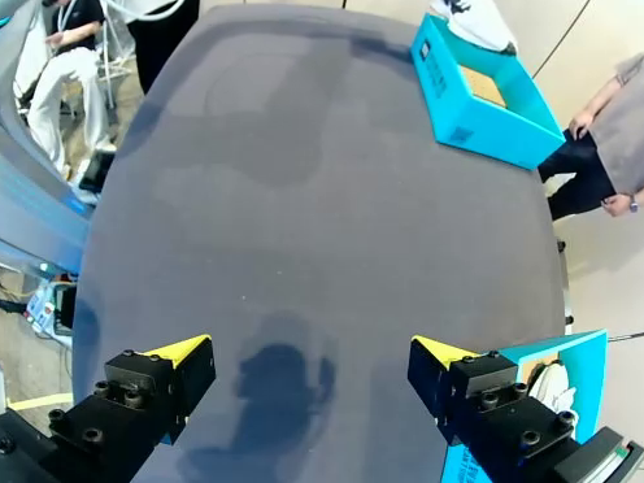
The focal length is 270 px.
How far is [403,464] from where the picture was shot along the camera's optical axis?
1.014 feet

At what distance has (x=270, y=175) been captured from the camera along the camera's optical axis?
430mm

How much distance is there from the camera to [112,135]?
1.25 metres

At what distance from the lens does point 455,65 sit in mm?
400

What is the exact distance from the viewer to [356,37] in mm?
605

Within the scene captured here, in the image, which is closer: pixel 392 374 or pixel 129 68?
pixel 392 374

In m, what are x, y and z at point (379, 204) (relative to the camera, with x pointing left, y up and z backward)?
(-0.094, 0.060, -0.437)

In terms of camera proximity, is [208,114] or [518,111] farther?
[518,111]

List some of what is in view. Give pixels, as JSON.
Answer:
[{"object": "sneaker", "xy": [470, 14]}]

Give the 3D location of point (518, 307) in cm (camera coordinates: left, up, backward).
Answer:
(-37.7, -12.4, -41.3)

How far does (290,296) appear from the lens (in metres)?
0.38

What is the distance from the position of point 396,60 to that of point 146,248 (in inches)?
28.14

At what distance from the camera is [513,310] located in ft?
1.34

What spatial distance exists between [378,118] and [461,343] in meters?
0.44

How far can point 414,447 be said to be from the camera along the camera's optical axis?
320 mm

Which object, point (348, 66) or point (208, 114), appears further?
point (348, 66)

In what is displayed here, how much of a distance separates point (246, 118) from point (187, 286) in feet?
1.05

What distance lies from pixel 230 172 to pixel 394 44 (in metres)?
0.61
